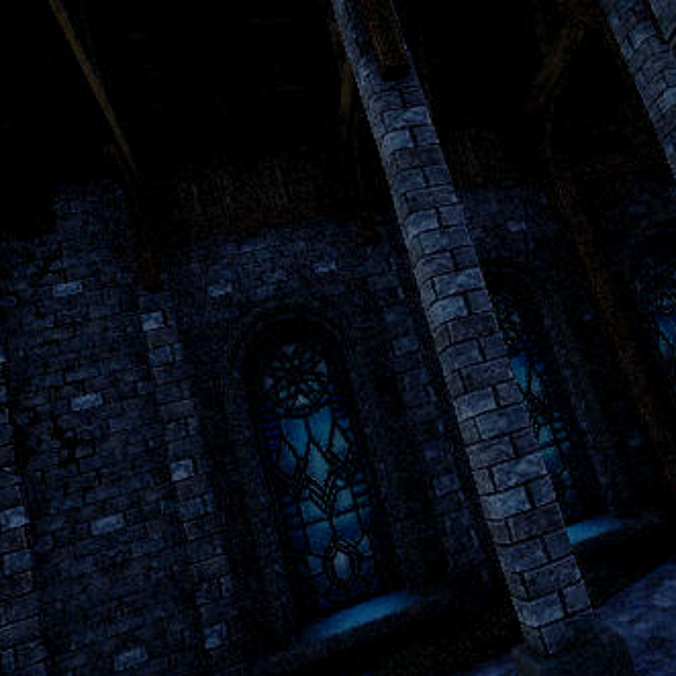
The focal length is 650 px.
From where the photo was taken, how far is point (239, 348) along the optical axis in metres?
9.00

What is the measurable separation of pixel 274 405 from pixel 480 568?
349 cm

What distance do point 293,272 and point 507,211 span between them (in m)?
3.40

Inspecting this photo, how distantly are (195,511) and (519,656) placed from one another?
4.59 m

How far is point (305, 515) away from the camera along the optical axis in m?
8.99

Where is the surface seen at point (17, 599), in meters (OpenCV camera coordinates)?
(-3.43, 2.85, 8.24)

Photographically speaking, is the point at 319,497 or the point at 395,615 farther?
the point at 319,497

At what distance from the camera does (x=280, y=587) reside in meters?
8.34

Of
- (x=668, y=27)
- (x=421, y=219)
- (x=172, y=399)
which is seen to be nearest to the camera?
(x=668, y=27)

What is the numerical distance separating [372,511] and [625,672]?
4.62 m

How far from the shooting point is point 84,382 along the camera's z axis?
29.2ft

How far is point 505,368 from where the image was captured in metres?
5.32

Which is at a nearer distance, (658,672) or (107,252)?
(658,672)

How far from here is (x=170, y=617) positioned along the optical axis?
829 centimetres

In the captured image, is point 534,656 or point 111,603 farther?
point 111,603

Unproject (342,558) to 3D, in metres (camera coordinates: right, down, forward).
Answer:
(0.13, 2.85, 8.87)

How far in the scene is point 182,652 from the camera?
8.21 metres

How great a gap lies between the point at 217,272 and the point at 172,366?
1389mm

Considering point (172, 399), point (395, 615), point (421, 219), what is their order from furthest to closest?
point (172, 399)
point (395, 615)
point (421, 219)

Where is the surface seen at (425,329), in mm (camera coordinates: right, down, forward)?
(1296, -133, 9237)

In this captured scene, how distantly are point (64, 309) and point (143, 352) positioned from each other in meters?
1.13

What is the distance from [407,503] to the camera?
8.51 metres

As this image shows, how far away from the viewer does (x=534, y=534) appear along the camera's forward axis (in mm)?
4995
